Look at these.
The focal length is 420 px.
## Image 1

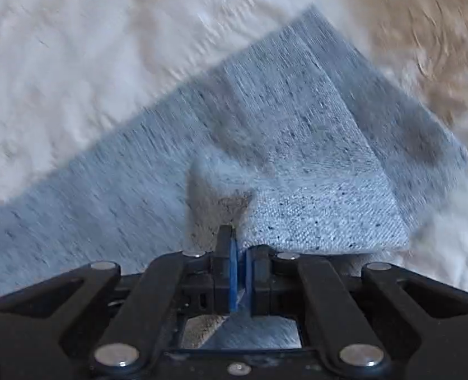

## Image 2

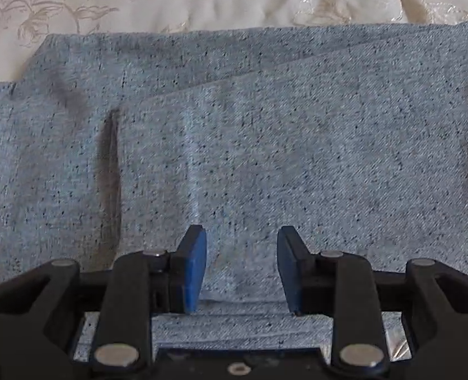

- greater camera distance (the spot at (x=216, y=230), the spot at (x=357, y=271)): the spot at (x=216, y=230)
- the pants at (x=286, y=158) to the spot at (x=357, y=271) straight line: 16.5 cm
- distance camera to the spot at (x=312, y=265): 10.0 cm
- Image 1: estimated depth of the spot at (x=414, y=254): 16.5 cm
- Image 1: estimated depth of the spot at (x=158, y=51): 27.3 cm
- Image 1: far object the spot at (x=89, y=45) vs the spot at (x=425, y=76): the spot at (x=89, y=45)
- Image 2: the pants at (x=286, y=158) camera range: 24.8 cm
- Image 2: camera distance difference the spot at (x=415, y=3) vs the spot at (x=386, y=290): 18.1 cm
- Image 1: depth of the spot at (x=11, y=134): 29.9 cm
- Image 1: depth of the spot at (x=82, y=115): 28.1 cm
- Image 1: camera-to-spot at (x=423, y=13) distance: 20.3 cm
